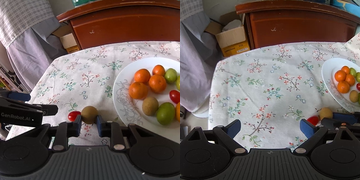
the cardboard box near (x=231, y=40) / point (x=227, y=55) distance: 0.092 m
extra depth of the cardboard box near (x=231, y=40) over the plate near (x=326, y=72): 0.146 m
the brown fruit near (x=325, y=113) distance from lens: 0.168 m
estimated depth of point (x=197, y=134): 0.075 m
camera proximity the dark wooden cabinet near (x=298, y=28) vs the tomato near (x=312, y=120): The tomato
